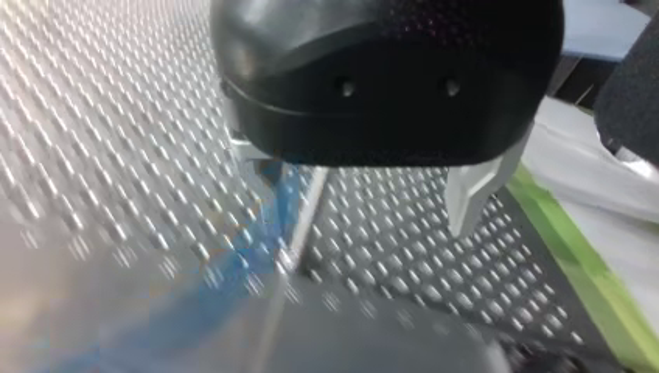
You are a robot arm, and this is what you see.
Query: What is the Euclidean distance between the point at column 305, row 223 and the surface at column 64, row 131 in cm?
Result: ~16.2 cm
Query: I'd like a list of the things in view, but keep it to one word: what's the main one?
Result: Gripper
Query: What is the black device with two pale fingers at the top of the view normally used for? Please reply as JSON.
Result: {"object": "gripper", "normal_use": "grasping and holding objects"}
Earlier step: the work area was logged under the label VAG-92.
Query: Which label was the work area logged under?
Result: It was VAG-92.
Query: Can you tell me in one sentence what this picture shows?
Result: A black gripper with two pale fingers hovers over a grey surface covered in rows of small shiny marks, with a blurry blue streak and a yellow-green strip nearby.
